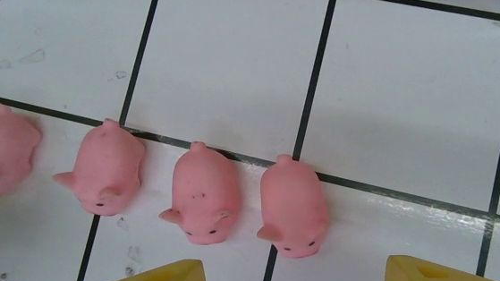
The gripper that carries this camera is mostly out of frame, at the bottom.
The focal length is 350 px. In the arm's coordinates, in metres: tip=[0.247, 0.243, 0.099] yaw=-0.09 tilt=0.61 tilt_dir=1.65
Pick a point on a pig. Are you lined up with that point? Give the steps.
Pig: at (291, 206)
Where the gripper would land if lowered vertically: (310, 243)
Gap right in the image ≈ -0.008 m
Gap up in the image ≈ 0.016 m
Image right, in the arm's axes = (cos(yaw), sin(yaw)) = (cos(-0.09), sin(-0.09)) = (0.996, -0.090)
Image up, in the arm's axes = (-sin(yaw), cos(yaw)) = (0.090, 0.996)
Move = gap right * image right + gap up * image up = -0.008 * (0.996, -0.090) + 0.016 * (0.090, 0.996) = (-0.007, 0.017) m
New position = tip + move = (0.247, 0.243) + (-0.007, 0.017) = (0.240, 0.260) m
Length of the move = sqrt((-0.007)^2 + 0.017^2) = 0.018 m
Lined up (within 0.02 m)? 0.018 < 0.02, so yes
